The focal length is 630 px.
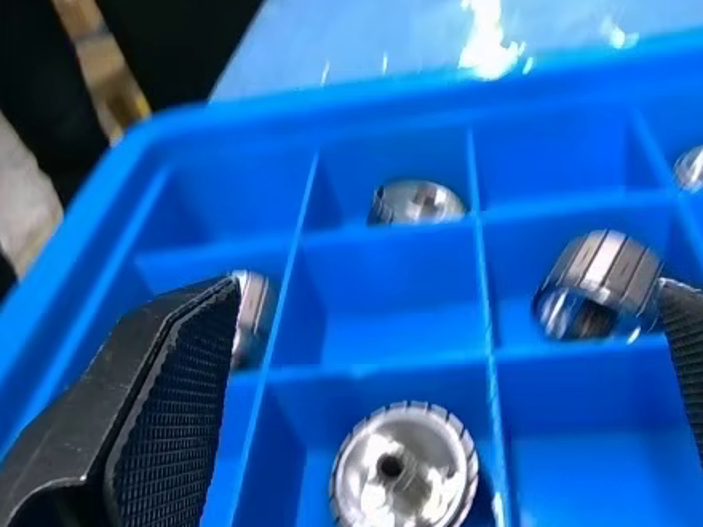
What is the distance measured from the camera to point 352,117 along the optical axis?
19.3cm

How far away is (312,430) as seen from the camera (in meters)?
0.157

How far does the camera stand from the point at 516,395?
144 millimetres

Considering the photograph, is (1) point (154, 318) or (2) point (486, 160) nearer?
(1) point (154, 318)

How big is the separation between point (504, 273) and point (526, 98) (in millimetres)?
54

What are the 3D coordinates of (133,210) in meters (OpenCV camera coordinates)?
(-0.065, -0.016, 0.192)

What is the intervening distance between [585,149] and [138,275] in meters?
0.137

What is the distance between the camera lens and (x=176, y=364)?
0.254ft

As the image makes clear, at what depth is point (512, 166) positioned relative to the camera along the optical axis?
7.59 inches

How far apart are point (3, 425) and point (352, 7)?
13.00 inches

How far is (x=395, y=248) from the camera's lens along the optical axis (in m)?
0.173

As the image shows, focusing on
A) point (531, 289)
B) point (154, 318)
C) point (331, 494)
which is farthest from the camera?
point (531, 289)

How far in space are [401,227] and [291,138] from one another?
53 mm

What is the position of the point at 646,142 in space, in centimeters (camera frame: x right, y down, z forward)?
(8.2, -3.3, 17.0)

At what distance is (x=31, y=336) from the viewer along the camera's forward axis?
0.484 feet

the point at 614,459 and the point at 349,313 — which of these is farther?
the point at 349,313

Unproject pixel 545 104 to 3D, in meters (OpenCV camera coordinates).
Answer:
(0.057, -0.047, 0.183)

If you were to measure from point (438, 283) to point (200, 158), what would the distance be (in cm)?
8.9

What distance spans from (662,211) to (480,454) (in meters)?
0.076

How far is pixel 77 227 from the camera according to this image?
17.5 centimetres

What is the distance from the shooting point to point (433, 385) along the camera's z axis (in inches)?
5.75

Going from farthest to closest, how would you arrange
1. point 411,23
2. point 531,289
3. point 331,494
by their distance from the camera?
point 411,23
point 531,289
point 331,494
